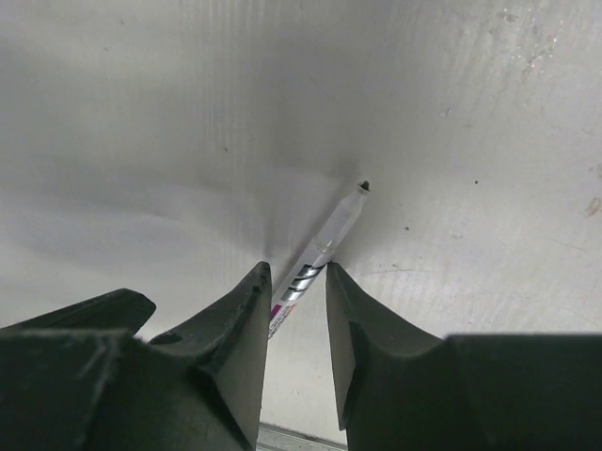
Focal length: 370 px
Prompt: How far the fingers are from the white-barrelled marker (cm)? Answer in a sentence.
Response: Distance from the claw tips to the white-barrelled marker is estimated at 1.3 cm.

